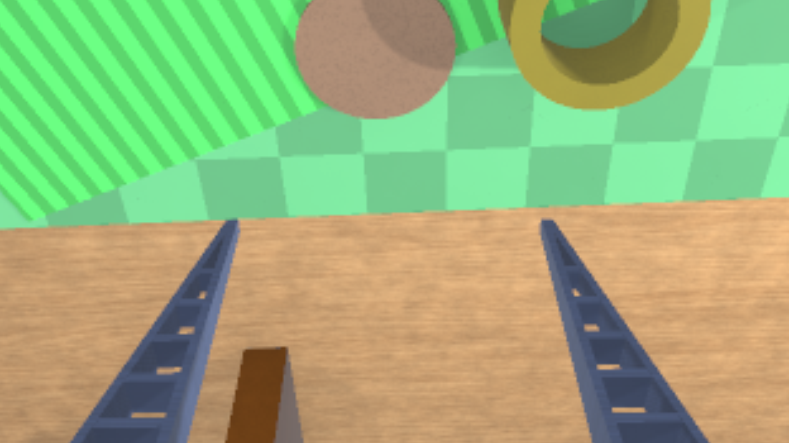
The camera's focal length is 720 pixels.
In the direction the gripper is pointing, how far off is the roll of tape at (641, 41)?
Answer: 24.2cm.
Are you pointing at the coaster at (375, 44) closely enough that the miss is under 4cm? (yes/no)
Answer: No
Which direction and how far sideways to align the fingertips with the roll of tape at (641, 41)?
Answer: Roughly 14.9cm right for the roll of tape at (641, 41).
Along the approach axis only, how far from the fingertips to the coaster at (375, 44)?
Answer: Roughly 25.8cm ahead of the tips.
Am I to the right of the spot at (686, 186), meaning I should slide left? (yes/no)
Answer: No
